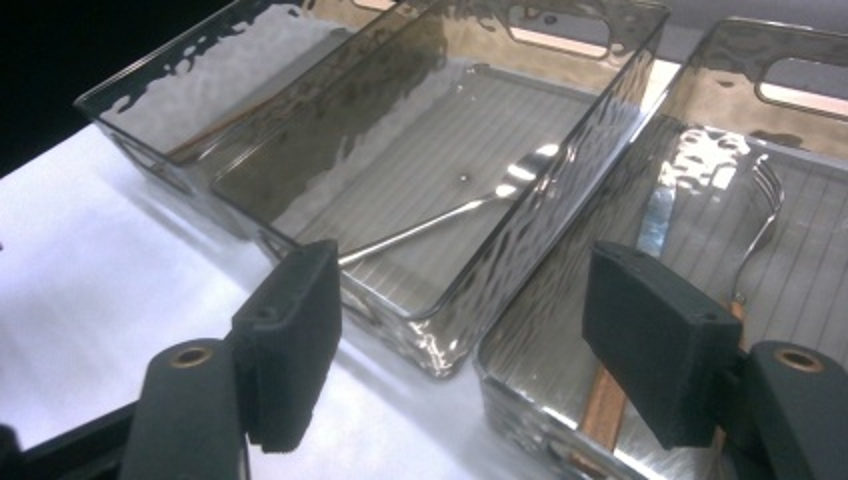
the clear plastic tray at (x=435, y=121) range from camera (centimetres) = 35.8
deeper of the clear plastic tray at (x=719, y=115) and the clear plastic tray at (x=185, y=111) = clear plastic tray at (x=185, y=111)
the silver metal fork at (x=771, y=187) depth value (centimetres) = 27.2
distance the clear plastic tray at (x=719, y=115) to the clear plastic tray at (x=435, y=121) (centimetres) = 20.4
